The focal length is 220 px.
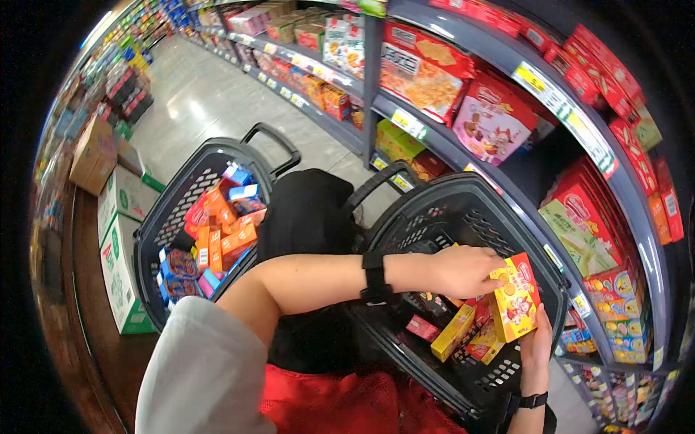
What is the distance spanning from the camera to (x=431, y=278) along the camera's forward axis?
0.776 ft

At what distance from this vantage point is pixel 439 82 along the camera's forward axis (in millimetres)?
361

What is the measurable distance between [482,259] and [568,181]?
1.205 ft

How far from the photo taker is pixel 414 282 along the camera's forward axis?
23.4 cm

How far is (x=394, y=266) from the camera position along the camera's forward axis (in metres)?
0.237

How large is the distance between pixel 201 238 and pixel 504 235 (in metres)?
0.727

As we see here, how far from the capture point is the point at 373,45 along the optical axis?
13.19 inches

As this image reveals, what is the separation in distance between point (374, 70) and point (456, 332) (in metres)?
0.637

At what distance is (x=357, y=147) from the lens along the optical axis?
77.6 cm

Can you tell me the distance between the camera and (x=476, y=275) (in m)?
0.244

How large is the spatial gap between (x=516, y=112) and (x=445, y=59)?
16.3 centimetres

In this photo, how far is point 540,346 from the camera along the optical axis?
0.252 m

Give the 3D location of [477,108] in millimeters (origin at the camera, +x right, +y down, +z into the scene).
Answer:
(217, -247, 352)

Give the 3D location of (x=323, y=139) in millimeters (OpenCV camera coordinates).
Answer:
(-195, -407, 896)

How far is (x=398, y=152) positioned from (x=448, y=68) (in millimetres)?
354

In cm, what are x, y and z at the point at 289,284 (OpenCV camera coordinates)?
(-8.5, 5.6, 22.6)

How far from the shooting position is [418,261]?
0.241 metres

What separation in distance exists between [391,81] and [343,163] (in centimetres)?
45.4
